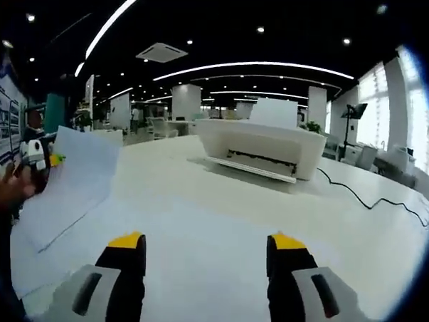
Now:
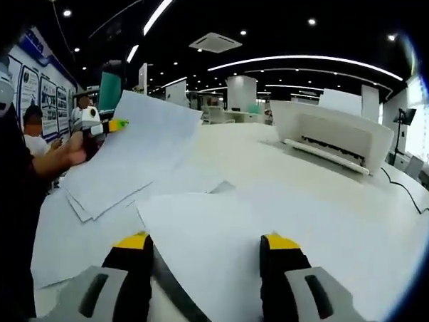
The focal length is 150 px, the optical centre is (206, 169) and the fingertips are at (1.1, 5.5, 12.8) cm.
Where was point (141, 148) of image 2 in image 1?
[76, 181]
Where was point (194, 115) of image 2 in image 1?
[118, 148]
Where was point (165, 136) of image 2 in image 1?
[95, 169]
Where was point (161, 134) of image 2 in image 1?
[90, 168]
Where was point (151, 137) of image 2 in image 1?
[83, 171]
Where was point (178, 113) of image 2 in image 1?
[105, 146]
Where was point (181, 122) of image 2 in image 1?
[107, 155]
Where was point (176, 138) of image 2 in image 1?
[104, 170]
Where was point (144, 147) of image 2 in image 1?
[79, 180]
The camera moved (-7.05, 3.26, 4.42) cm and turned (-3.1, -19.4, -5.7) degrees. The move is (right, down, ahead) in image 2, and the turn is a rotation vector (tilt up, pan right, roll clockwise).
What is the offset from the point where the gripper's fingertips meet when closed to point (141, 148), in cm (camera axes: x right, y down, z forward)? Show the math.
Match in image 1: (76, 181)
Lens distortion: too large to triangulate
Depth: about 31.7 cm
Right of the camera: about -14.8 cm
Down from the camera: about -4.7 cm
From the fingertips = (right, down, depth) - fingertips = (-14.8, -4.7, 31.7) - (1.1, 5.5, 12.8) = (-15.9, -10.2, 18.9) cm
Would the fingertips close on that exact spot? no
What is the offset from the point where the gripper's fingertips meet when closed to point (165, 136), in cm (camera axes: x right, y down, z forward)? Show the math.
Match in image 1: (95, 169)
Lens distortion: large, but it has little effect on this depth
With the camera's turn undone = (95, 169) rotated by (3.1, 19.4, 5.7) degrees = (160, 154)
Shift in y = 154 - 136 = 18 px
Pixels from centre = 154 - 169 = -15 px
Depth = (focal length * move down - pixels from centre * move ahead) / shift = (150 * 3.26 - (-15) * 4.42) / 18 = (489 - (-66.3)) / 18 = 555.3 / 18 = 30.8 cm
Right of the camera: about -8.8 cm
Down from the camera: about -7.0 cm
From the fingertips = (right, down, depth) - fingertips = (-8.8, -7.0, 30.8) - (1.1, 5.5, 12.8) = (-9.9, -12.5, 18.0) cm
Would the fingertips close on that exact spot? no
